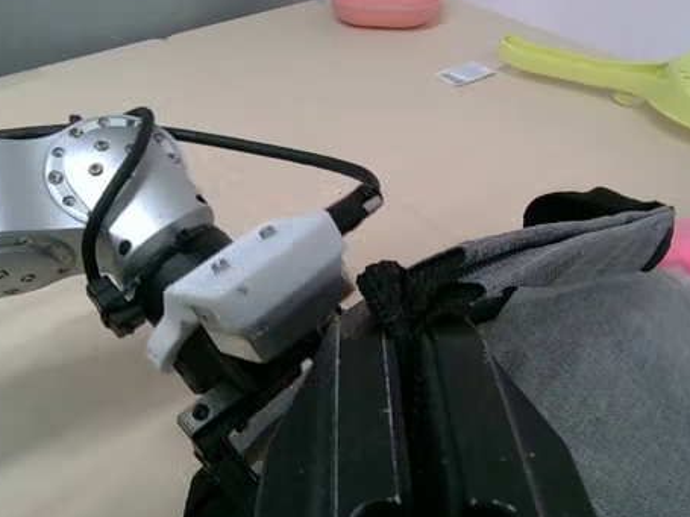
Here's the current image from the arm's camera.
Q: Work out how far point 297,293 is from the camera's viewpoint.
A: 17.1 centimeters
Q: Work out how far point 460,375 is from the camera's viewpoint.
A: 7.2 centimeters
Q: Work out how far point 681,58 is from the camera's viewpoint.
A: 54.7 centimeters
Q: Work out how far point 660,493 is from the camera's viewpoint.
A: 11.1 centimeters
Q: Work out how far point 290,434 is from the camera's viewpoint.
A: 6.6 centimeters
